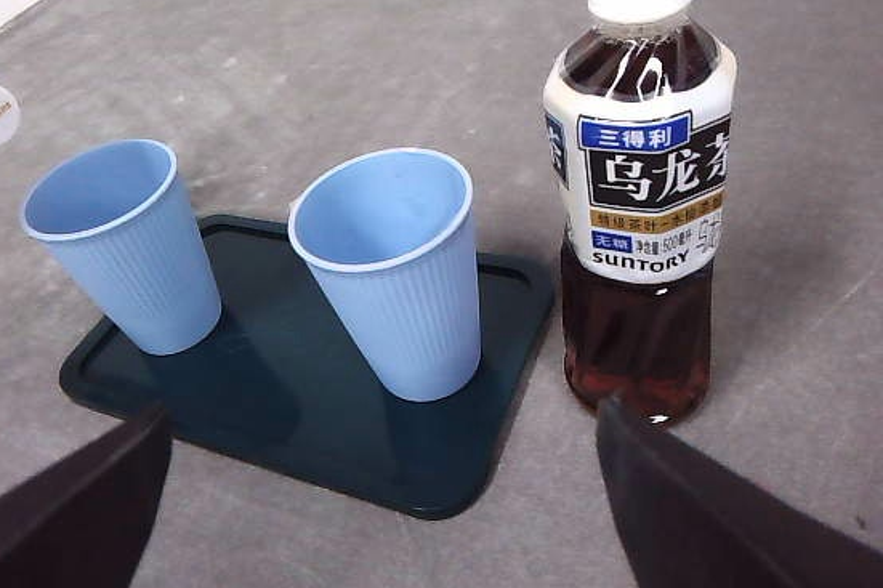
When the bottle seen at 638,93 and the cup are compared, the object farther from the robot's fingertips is the cup.
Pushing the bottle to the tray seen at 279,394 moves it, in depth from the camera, farther
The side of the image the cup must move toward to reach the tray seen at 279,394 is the right.
